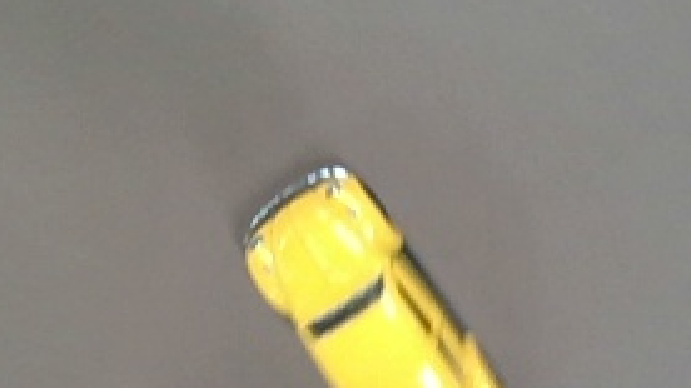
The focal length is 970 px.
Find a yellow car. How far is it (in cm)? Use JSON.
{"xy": [331, 261], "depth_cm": 30.1}
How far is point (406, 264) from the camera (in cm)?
31.5
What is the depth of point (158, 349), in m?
0.350
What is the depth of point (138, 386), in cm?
35.4
